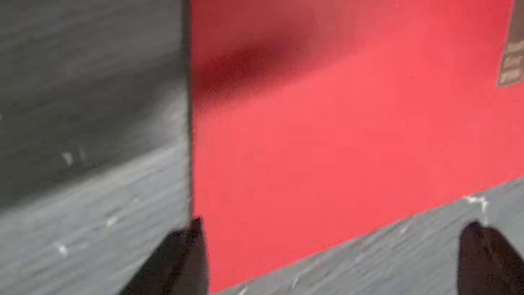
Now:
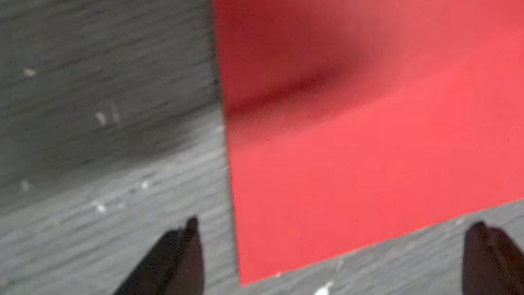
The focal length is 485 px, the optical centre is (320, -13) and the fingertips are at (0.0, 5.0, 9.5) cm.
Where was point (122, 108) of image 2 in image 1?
[90, 146]
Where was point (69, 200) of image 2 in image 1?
[30, 244]
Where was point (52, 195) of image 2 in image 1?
[11, 240]
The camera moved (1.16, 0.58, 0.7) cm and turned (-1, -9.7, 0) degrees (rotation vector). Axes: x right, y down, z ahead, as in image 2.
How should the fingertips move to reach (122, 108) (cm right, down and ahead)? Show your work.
Match in image 1: (90, 146)
Lens distortion: small
Corrected for the turn = (90, 146) rotated by (1, 9.7, 0) degrees = (185, 127)
Disparity in x = 185 - 122 = 63 px
Pixels from centre = 185 - 320 = -135 px
Depth = (focal length · move right - pixels from centre · move ahead) / disparity = (485 · 1.16 - (-135) · 0.7) / 63 = (562.6 - (-94.5)) / 63 = 657.1 / 63 = 10.4 cm
Right of the camera ≈ -4.2 cm
Down from the camera ≈ 2.4 cm
From the fingertips = (right, down, depth) - fingertips = (-4.2, 2.4, 10.4) - (0.0, 5.0, 9.5) = (-4.2, -2.6, 0.9) cm
Between the fingers? no
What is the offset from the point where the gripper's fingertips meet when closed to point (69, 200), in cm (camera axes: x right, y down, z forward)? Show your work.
Match in image 1: (30, 244)
Lens distortion: small
Corrected for the turn = (30, 244) rotated by (1, 9.7, 0) degrees = (134, 213)
Disparity in x = 134 - 69 = 65 px
Pixels from centre = 134 - 320 = -186 px
Depth = (focal length · move right - pixels from centre · move ahead) / disparity = (485 · 1.16 - (-186) · 0.7) / 65 = (562.6 - (-130.2)) / 65 = 692.8 / 65 = 10.7 cm
Right of the camera ≈ -5.6 cm
Down from the camera ≈ 4.4 cm
From the fingertips = (right, down, depth) - fingertips = (-5.6, 4.4, 10.7) - (0.0, 5.0, 9.5) = (-5.6, -0.6, 1.2) cm
Between the fingers? no
